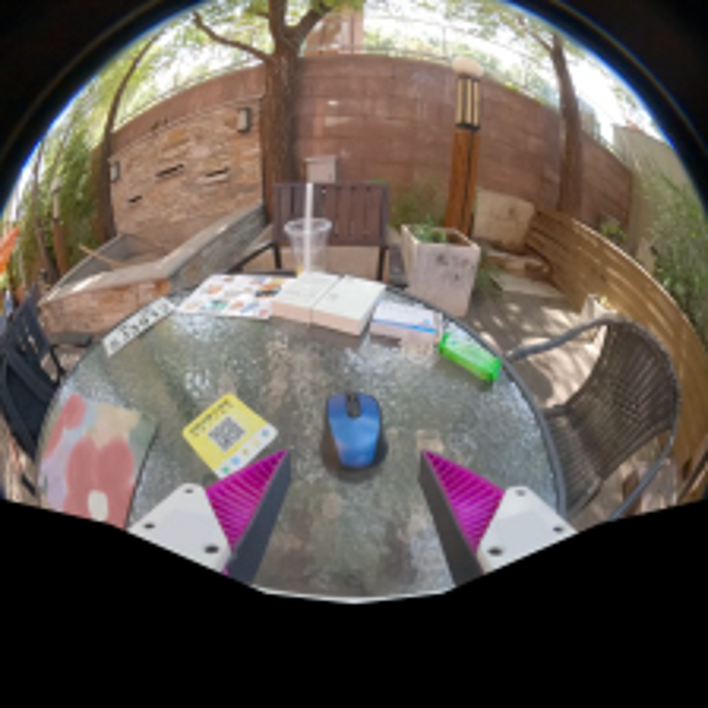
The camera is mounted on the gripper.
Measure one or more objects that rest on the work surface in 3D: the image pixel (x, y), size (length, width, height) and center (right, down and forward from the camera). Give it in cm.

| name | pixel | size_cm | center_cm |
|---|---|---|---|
| blue computer mouse | [355, 434] | [7.8, 5.4, 3.1] | [0.0, 7.6, 25.8] |

